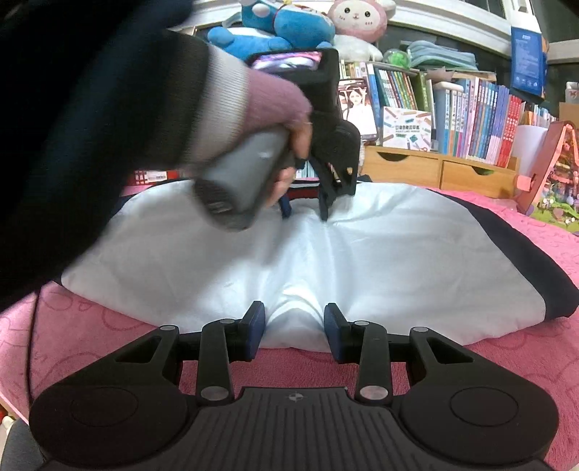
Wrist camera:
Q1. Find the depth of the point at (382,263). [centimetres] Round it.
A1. 19

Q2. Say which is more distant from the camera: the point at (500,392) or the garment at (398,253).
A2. garment at (398,253)

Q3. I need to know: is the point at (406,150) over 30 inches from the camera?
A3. Nope

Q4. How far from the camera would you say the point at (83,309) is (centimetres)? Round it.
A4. 16

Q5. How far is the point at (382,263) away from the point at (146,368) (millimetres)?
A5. 166

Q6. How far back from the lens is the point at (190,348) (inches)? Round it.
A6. 3

